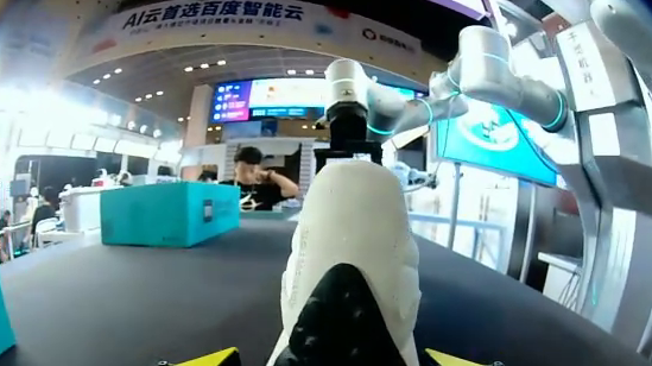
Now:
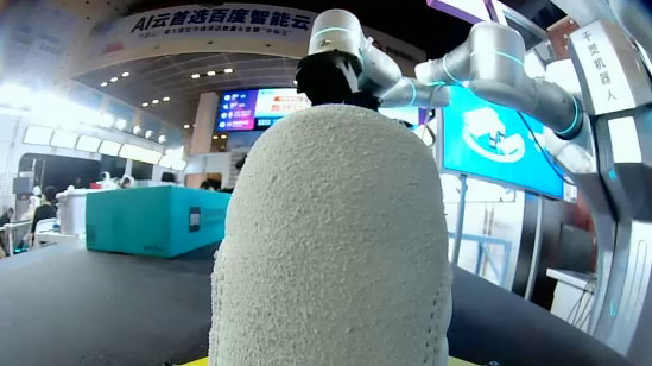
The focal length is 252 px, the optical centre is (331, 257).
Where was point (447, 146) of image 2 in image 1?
[441, 135]
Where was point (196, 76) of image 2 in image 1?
[189, 69]
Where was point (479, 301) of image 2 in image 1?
[467, 277]
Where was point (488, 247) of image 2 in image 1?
[484, 233]
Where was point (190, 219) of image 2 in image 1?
[204, 211]
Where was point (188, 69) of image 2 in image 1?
[181, 63]
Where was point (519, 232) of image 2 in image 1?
[513, 217]
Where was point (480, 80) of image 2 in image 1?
[470, 80]
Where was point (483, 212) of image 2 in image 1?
[479, 198]
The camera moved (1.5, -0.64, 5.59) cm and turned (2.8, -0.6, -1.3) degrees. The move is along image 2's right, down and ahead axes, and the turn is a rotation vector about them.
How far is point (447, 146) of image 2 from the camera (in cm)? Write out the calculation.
Match in image 1: (441, 135)
Lens distortion: too large to triangulate
Depth ≈ 134.5 cm
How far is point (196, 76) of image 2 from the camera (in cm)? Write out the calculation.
Match in image 1: (189, 69)
Lens distortion: too large to triangulate
Depth ≈ 493.3 cm
